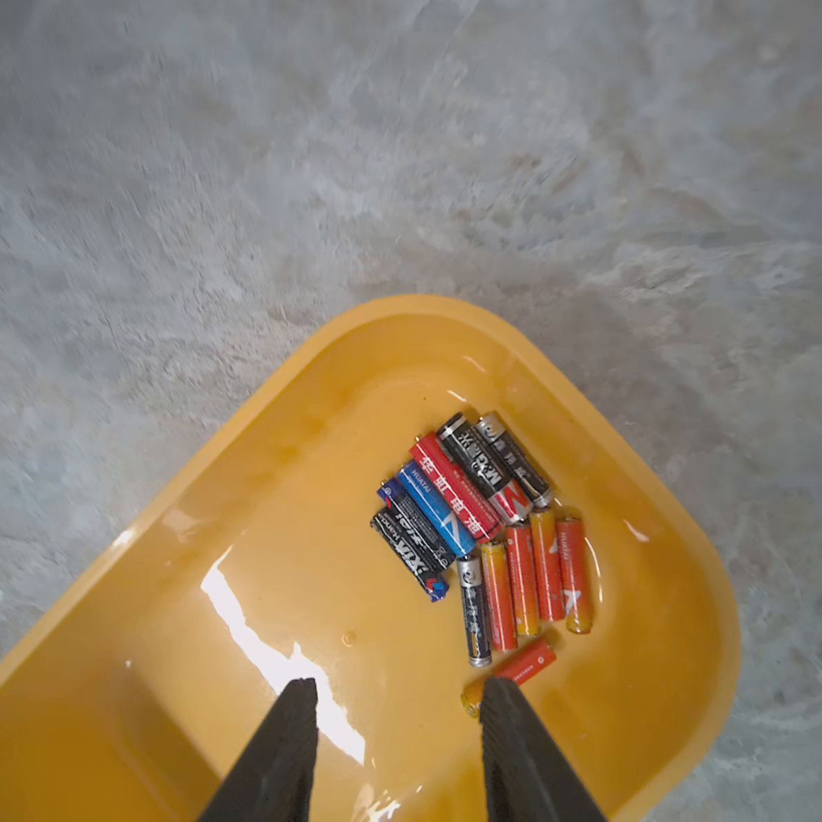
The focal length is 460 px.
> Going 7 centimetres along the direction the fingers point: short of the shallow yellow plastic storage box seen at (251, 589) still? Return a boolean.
True
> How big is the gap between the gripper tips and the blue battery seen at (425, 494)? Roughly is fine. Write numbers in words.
Eleven centimetres.
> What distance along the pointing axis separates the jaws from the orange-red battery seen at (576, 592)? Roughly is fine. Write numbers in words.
Eight centimetres.
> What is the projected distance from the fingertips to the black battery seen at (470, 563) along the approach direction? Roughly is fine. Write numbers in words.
Nine centimetres.
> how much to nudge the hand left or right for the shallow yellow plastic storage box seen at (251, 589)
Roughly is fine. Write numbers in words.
Left seven centimetres.
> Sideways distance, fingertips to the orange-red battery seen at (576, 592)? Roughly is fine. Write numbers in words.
Right seven centimetres.
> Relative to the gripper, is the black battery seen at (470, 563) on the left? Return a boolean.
False
